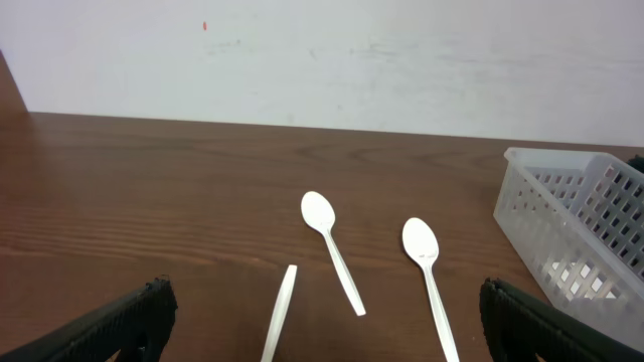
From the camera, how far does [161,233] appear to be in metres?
0.355

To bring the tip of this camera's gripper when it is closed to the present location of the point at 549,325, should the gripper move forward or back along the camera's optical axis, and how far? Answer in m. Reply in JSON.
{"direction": "back", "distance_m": 0.029}

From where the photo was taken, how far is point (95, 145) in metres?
0.515

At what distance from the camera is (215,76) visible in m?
0.560

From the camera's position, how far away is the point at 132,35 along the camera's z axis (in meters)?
0.525

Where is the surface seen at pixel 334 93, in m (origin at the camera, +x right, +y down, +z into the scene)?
(0.018, -0.155, 0.572)

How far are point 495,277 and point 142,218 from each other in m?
0.389

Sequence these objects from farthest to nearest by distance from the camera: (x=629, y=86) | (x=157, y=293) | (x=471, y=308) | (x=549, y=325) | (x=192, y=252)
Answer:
1. (x=629, y=86)
2. (x=192, y=252)
3. (x=471, y=308)
4. (x=157, y=293)
5. (x=549, y=325)

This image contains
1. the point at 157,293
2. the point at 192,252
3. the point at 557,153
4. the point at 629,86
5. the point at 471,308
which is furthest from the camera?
the point at 629,86

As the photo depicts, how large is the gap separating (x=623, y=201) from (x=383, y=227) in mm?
255

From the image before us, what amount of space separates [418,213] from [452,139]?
0.264 metres

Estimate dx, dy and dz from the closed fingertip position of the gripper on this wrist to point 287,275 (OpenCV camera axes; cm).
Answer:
(-3.5, 5.6, 22.1)

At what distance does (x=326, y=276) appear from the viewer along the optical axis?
1.044 feet

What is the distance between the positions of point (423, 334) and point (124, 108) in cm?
61.4

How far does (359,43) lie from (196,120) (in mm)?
324

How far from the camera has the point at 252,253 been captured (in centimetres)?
33.8

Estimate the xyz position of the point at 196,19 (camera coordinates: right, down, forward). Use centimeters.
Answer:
(-20.1, -25.5, 51.0)

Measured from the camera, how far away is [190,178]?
1.474 ft

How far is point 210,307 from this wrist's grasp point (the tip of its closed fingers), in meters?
0.222

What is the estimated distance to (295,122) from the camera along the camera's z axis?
60.4cm

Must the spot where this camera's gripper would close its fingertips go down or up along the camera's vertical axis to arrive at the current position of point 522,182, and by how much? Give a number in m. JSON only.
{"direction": "up", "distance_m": 0.033}

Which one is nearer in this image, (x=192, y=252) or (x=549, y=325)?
(x=549, y=325)

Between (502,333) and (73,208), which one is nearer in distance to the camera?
(502,333)

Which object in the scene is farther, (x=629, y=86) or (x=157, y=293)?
(x=629, y=86)

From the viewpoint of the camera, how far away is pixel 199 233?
0.358 meters

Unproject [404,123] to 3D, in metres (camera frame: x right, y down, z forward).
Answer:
(0.147, -0.108, 0.602)

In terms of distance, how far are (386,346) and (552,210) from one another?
0.189 m
